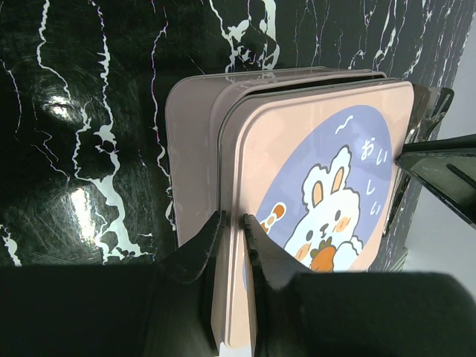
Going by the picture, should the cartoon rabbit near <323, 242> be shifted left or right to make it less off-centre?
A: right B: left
B

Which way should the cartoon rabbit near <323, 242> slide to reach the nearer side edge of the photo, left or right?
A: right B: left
A

